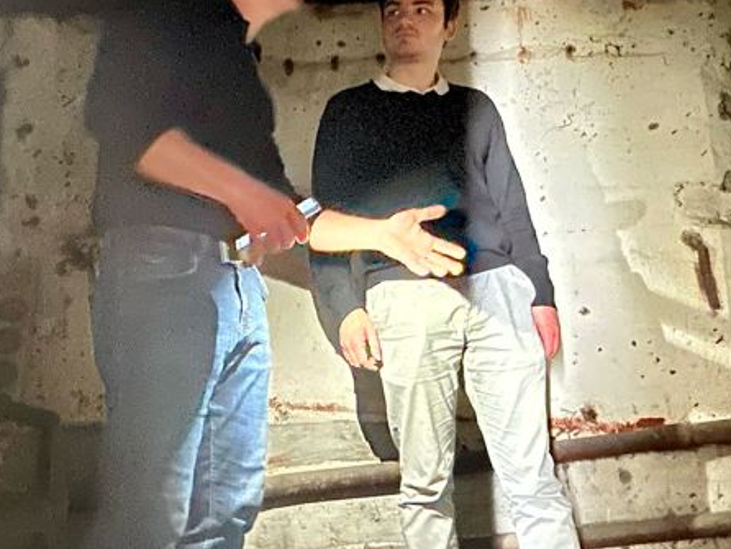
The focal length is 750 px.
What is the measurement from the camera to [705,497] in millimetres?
3330

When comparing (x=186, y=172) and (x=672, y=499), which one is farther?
(x=672, y=499)

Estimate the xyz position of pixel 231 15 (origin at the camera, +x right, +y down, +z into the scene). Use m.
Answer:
(-0.34, -0.64, 1.78)

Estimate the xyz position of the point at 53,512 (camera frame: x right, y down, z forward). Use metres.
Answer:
(-1.23, 0.92, 2.79)

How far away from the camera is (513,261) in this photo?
2654 mm

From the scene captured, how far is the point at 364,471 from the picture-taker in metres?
2.95

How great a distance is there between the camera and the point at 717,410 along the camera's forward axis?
134 inches

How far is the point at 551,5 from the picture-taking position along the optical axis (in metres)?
3.55

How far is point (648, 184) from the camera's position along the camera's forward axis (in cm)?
347

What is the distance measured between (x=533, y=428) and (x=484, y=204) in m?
0.78

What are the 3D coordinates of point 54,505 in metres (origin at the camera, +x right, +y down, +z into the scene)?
(-1.23, 0.90, 2.81)

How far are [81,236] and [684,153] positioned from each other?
8.79ft

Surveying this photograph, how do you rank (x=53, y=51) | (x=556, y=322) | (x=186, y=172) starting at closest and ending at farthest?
(x=186, y=172) < (x=556, y=322) < (x=53, y=51)

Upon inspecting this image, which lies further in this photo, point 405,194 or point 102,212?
point 405,194

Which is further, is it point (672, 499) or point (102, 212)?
point (672, 499)

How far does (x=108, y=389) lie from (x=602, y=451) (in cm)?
230

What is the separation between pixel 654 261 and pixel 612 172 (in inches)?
16.7

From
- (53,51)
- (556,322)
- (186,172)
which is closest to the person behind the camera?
(186,172)

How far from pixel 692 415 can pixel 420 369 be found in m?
1.46

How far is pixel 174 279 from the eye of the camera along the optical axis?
1584mm

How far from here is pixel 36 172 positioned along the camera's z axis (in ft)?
10.2

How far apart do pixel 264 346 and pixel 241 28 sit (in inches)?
31.4

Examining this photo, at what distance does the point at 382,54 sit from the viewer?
3.47 m
